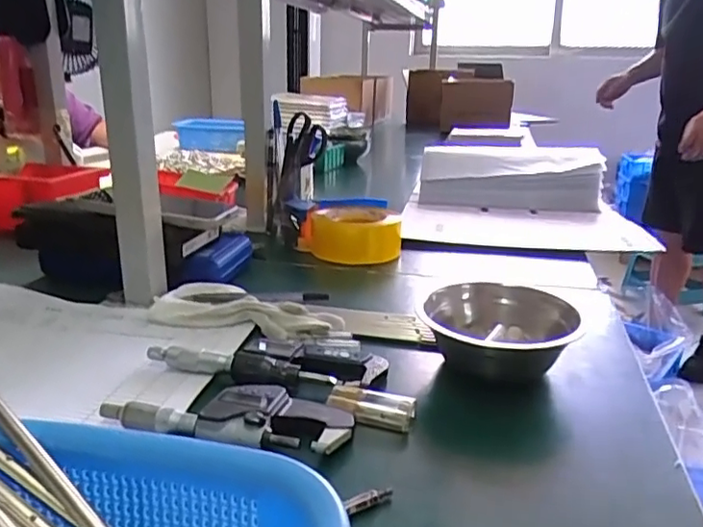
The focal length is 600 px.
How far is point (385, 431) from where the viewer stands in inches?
15.62

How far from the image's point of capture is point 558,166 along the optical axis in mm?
960

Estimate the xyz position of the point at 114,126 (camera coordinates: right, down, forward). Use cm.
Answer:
(-19.7, -11.4, 49.9)

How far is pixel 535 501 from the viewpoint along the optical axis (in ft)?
1.122

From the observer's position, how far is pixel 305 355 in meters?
0.465

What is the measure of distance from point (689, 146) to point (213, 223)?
133.5cm

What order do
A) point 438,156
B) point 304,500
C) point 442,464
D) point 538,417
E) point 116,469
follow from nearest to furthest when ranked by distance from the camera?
1. point 304,500
2. point 116,469
3. point 442,464
4. point 538,417
5. point 438,156

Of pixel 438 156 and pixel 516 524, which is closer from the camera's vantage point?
pixel 516 524

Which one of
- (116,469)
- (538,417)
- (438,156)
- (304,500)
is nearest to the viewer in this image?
(304,500)

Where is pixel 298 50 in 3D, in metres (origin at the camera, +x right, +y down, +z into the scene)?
(-0.174, -0.699, 1.964)

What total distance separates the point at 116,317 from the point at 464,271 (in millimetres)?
428

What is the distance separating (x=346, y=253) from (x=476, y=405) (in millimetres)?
303

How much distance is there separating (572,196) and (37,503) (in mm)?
871

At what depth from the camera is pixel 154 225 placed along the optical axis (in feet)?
1.799

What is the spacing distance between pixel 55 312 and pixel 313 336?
0.243 m

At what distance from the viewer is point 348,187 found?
51.52 inches

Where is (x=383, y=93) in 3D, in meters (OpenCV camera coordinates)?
(0.098, -0.522, 1.842)

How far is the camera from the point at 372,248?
691 mm

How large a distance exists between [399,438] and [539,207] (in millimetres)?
657

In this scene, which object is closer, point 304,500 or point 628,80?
point 304,500

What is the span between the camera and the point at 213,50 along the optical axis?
228.0cm

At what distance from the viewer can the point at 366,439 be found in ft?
1.279
